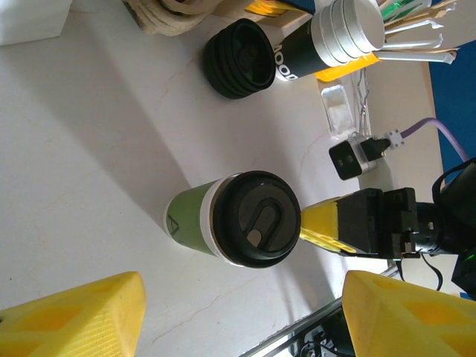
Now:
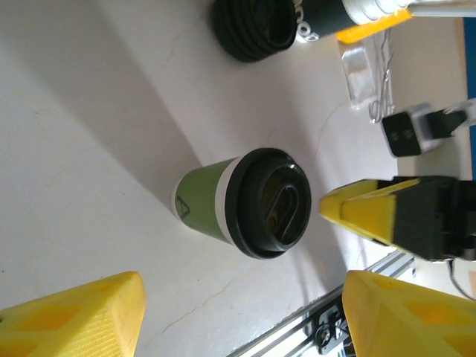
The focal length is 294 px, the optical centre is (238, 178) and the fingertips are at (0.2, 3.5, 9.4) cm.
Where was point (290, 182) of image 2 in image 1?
[274, 199]
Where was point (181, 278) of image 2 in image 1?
[170, 292]
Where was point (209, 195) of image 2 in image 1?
[195, 212]
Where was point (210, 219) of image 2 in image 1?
[196, 233]
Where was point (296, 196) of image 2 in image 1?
[280, 212]
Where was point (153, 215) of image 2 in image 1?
[146, 232]
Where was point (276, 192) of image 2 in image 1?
[259, 207]
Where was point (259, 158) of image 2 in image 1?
[242, 178]
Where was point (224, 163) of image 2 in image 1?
[209, 184]
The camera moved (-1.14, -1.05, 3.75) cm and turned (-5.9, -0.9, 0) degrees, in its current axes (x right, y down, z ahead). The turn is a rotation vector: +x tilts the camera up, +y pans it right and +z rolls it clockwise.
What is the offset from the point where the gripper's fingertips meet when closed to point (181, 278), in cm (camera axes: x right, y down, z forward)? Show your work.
Same point in image 1: (170, 292)
Lens distortion: small
With the camera's turn undone = (170, 292) rotated by (5.9, 0.9, 0) degrees = (177, 258)
Disparity in y = 258 - 278 = -20 px
Pixels from centre = 258 - 178 = 80 px
Depth = (focal length * move down - pixels from centre * move ahead) / disparity = (294 * (-1.05) - 80 * 3.75) / (-20) = (-308.7 - 300) / (-20) = -608.7 / (-20) = 30.4 cm
Right of the camera: about -6.0 cm
Down from the camera: about 10.5 cm
Offset = (right, down, depth) - fingertips = (-6.0, 10.5, 30.4) - (0.2, 3.5, 9.4) = (-6.2, 7.0, 21.0) cm
Between the fingers? no
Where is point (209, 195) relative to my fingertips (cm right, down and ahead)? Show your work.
Same point in image 1: (195, 212)
Lens distortion: small, but the shift is too small to rely on once the turn is undone
Estimated depth: about 22.7 cm
Right of the camera = (x - centre x) * depth / focal length = (209 - 238) * 22.7 / 294 = -2.2 cm
Down from the camera = (y - centre y) * depth / focal length = (195 - 178) * 22.7 / 294 = 1.3 cm
Offset = (right, down, depth) - fingertips = (-2.2, 1.3, 22.7) - (0.2, 3.5, 9.4) = (-2.4, -2.2, 13.3) cm
Between the fingers? no
